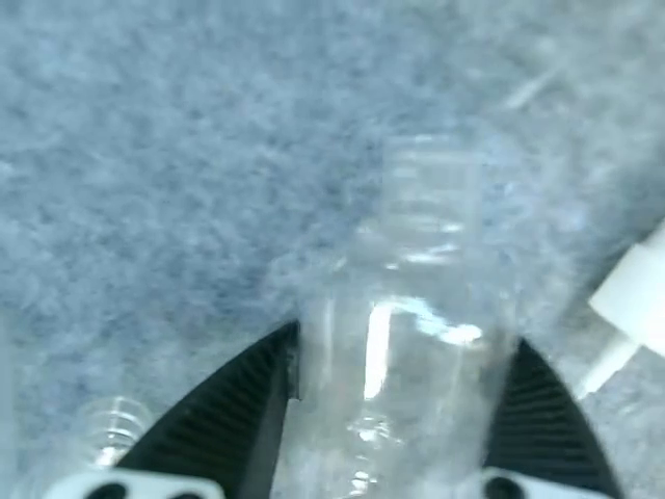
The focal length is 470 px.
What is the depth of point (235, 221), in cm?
10.7
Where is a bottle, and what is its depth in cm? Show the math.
Position in the image: (407, 348)
Edge pixels: (306, 308), (514, 343)
Span in pixels = sqrt((514 - 306)**2 + (343 - 308)**2) = 211 px
Real span ~ 5.0 cm
Depth = focal length * real span / span in pixels = 470 * 5.0 / 211 = 11.1 cm
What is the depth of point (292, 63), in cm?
9.4
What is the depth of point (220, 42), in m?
0.093
